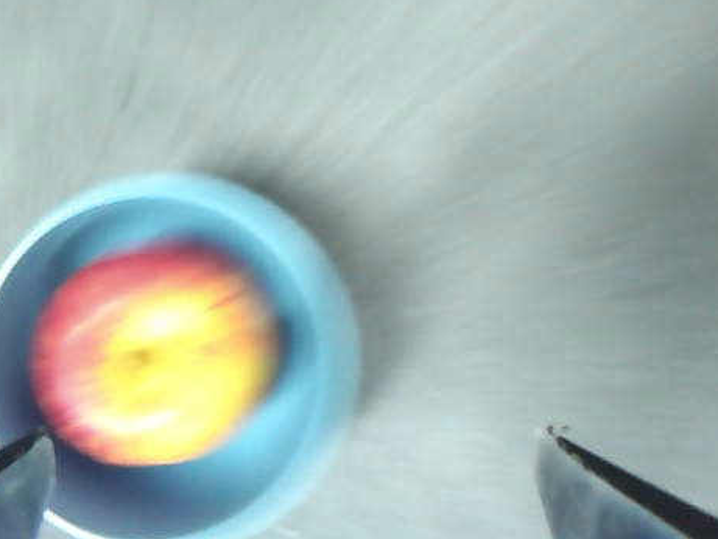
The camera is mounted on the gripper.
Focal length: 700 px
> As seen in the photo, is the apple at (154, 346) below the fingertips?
no
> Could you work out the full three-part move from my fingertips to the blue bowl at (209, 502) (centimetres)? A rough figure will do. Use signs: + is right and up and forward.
(-3, -8, 9)
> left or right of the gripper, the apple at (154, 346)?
left
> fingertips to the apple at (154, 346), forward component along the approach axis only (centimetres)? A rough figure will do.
8
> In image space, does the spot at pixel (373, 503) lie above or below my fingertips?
below
